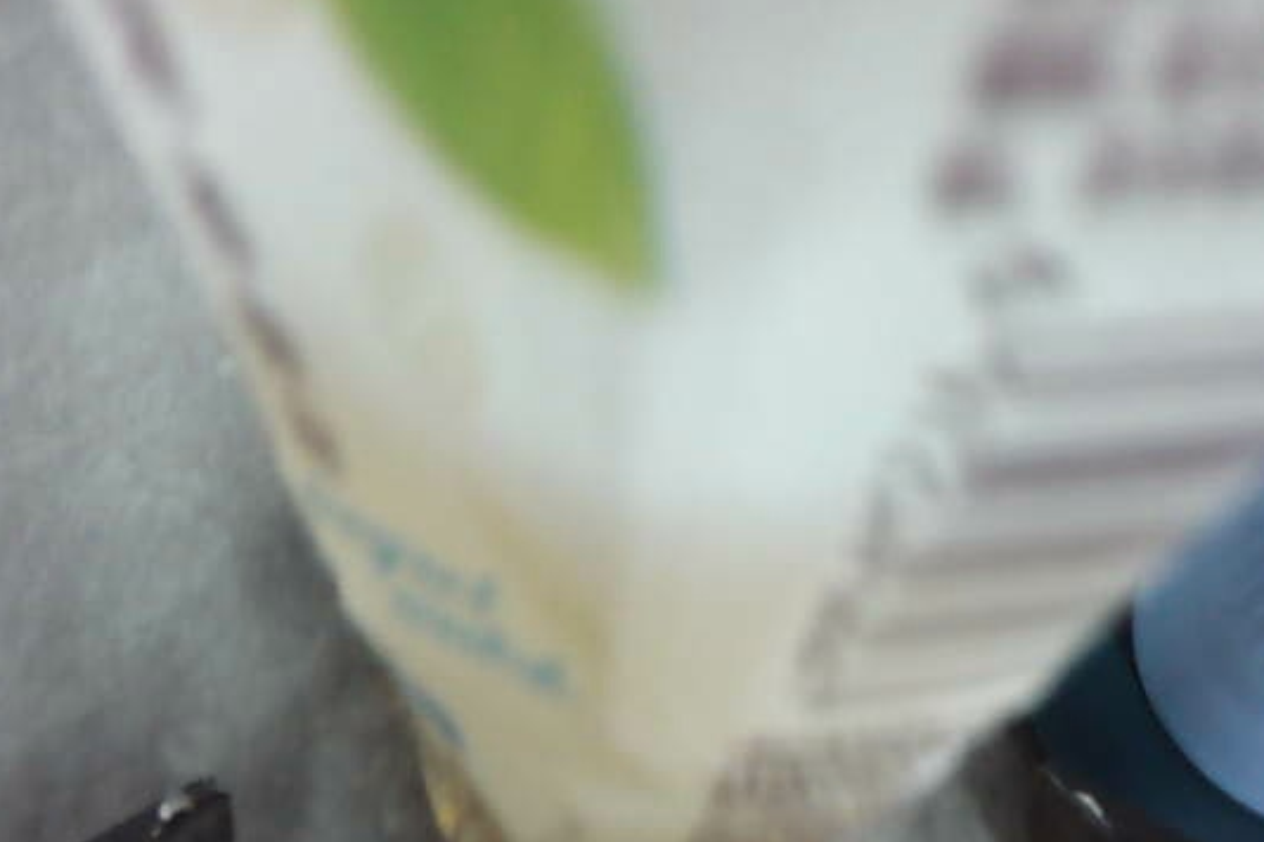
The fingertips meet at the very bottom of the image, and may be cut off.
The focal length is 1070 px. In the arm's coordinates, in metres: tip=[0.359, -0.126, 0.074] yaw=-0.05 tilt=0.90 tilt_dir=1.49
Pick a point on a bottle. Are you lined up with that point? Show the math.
Bottle: pixel (640, 450)
Where the gripper would land if lowered vertically: (642, 804)
Offset right in the image ~ -0.003 m
Offset up in the image ~ -0.007 m (measured parallel to the ground, though from here the point appears above the landing spot)
Image right, in the arm's axes = (cos(yaw), sin(yaw)) = (cos(-0.05), sin(-0.05)) = (0.999, -0.050)
Image up, in the arm's axes = (-sin(yaw), cos(yaw)) = (0.050, 0.999)
Move = offset right * image right + offset up * image up = -0.003 * (0.999, -0.050) + (-0.007) * (0.050, 0.999) = (-0.003, -0.007) m
Goal = tip + move = (0.359, -0.126) + (-0.003, -0.007) = (0.356, -0.133) m
Distance to move = sqrt((-0.003)**2 + (-0.007)**2) = 0.008 m
Lined up (within 0.02 m)? 0.008 < 0.02, so yes
